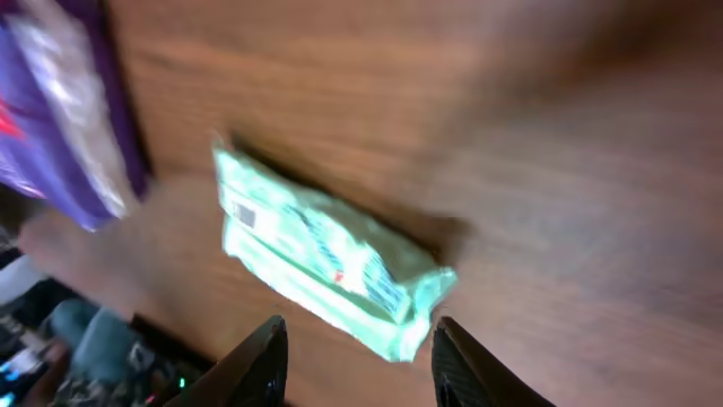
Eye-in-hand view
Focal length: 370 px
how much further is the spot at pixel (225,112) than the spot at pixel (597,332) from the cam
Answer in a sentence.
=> In this image, the spot at pixel (225,112) is behind the spot at pixel (597,332) by roughly 3.7 centimeters.
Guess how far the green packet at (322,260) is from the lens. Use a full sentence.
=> The distance between the camera and the green packet at (322,260) comes out to 16.1 centimeters.
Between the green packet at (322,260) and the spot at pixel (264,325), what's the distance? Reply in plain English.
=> Straight-line distance, the green packet at (322,260) to the spot at pixel (264,325): 7.5 centimeters.
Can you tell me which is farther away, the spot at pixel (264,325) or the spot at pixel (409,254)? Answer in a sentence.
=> Of the spot at pixel (264,325) and the spot at pixel (409,254), the one sitting further away is the spot at pixel (409,254).
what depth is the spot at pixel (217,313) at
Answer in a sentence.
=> The distance from the camera to the spot at pixel (217,313) is 34.9 centimeters.
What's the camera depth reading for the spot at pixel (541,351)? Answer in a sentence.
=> In camera coordinates, the spot at pixel (541,351) has a depth of 16.1 centimeters.
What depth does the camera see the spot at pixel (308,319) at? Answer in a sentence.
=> Measured from the camera, the spot at pixel (308,319) is 25.6 centimeters away.
